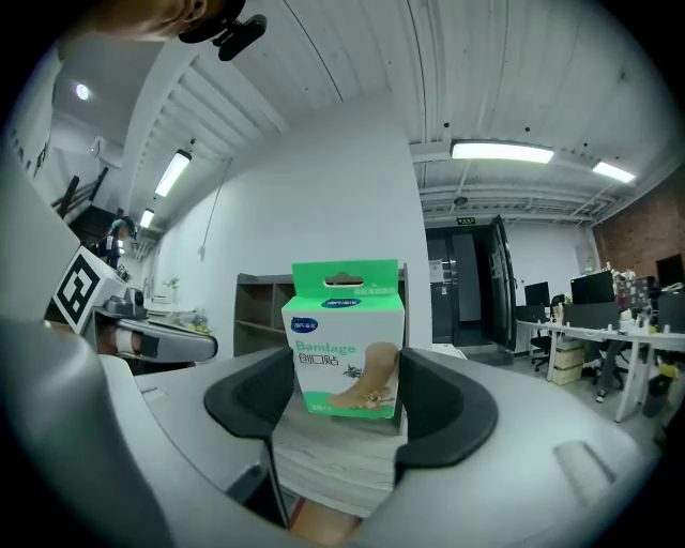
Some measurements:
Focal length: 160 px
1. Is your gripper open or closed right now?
Open, around a box
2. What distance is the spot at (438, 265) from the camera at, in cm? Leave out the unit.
296
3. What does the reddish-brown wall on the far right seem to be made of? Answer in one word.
Brick
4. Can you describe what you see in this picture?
A green and white box of bandages stands between black-padded gripper jaws in an office-like room with white walls, desks and monitors.
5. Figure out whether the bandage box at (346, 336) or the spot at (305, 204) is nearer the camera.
bandage box at (346, 336)
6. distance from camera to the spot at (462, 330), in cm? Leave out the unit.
259
